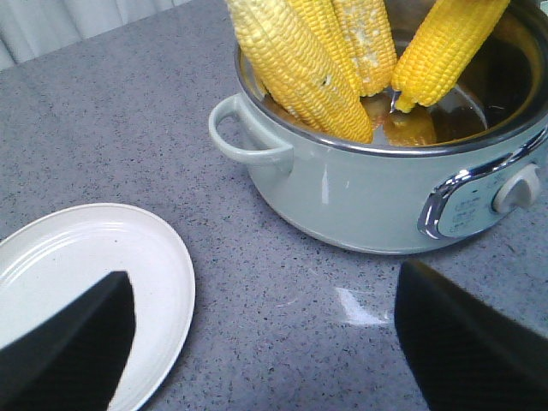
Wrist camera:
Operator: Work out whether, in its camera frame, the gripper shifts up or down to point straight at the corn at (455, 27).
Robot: up
